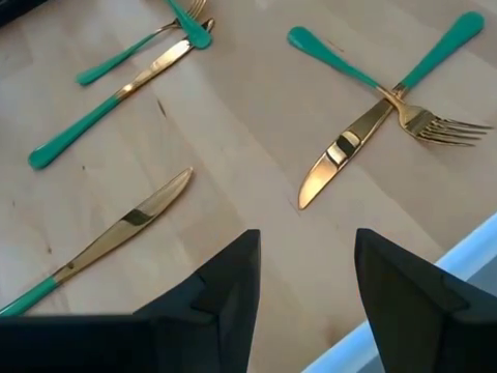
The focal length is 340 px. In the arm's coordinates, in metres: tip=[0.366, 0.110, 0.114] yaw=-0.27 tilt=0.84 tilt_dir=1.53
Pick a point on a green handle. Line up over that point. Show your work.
Green handle: at (40, 156)
Going straight down, the gripper lands at: (342, 296)
Offset right in the picture: about -0.268 m
Offset up in the picture: about 0.128 m
Picture right, in the arm's axes = (cos(yaw), sin(yaw)) = (cos(-0.27), sin(-0.27)) = (0.964, -0.267)
Picture up, in the arm's axes = (-sin(yaw), cos(yaw)) = (0.267, 0.964)
Move = offset right * picture right + offset up * picture up = -0.268 * (0.964, -0.267) + 0.128 * (0.267, 0.964) = (-0.224, 0.195) m
New position = tip + move = (0.366, 0.110) + (-0.224, 0.195) = (0.142, 0.305) m
Distance to move = sqrt((-0.224)^2 + 0.195^2) = 0.297 m
Lined up to begin with (within 0.02 m)? 0.297 >= 0.02, so no
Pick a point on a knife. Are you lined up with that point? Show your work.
Knife: at (147, 211)
Going straight down, the gripper lands at: (342, 296)
Offset right in the picture: about -0.148 m
Offset up in the picture: about 0.067 m
Picture right, in the arm's axes = (cos(yaw), sin(yaw)) = (cos(-0.27), sin(-0.27)) = (0.964, -0.267)
Picture up, in the arm's axes = (-sin(yaw), cos(yaw)) = (0.267, 0.964)
Move = offset right * picture right + offset up * picture up = -0.148 * (0.964, -0.267) + 0.067 * (0.267, 0.964) = (-0.125, 0.104) m
New position = tip + move = (0.366, 0.110) + (-0.125, 0.104) = (0.241, 0.214) m
Distance to move = sqrt((-0.125)^2 + 0.104^2) = 0.163 m
Lined up (within 0.02 m)? 0.163 >= 0.02, so no
